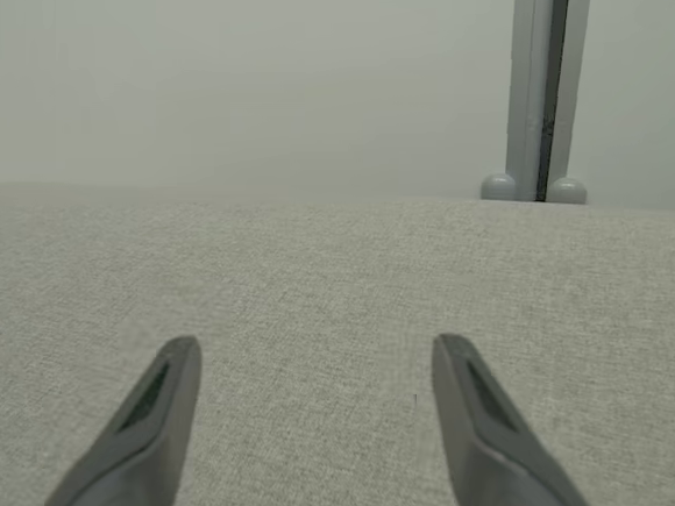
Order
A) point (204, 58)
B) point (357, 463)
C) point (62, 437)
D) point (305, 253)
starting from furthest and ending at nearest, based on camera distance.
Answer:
point (204, 58) > point (305, 253) > point (62, 437) > point (357, 463)

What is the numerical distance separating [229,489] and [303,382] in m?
0.050

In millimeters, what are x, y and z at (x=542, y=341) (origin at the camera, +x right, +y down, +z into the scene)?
(75, 33, 214)

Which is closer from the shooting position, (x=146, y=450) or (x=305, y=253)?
(x=146, y=450)

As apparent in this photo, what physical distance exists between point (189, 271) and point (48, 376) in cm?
8.7

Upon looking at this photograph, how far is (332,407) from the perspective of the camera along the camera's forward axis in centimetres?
19.2

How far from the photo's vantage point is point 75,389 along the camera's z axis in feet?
0.701

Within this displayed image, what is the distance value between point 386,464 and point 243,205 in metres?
0.241

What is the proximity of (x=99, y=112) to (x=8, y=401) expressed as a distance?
0.724m

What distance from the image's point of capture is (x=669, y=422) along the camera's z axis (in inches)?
6.89

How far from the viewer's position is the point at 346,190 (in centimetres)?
76.6

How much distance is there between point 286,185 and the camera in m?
0.790

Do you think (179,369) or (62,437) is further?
(62,437)

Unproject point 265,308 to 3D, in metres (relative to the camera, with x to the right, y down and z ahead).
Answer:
(-0.032, 0.025, 0.250)

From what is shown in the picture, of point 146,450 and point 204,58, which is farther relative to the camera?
point 204,58

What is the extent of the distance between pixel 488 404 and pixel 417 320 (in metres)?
0.144

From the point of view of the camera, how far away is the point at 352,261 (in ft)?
0.934

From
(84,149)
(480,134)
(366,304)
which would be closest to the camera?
(366,304)

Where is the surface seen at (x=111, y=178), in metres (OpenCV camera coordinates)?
(-0.361, -0.118, 0.907)

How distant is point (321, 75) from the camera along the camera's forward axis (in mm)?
700

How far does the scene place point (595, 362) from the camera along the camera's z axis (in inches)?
7.94

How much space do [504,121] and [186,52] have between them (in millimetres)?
403

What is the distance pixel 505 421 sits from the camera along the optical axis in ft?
0.278
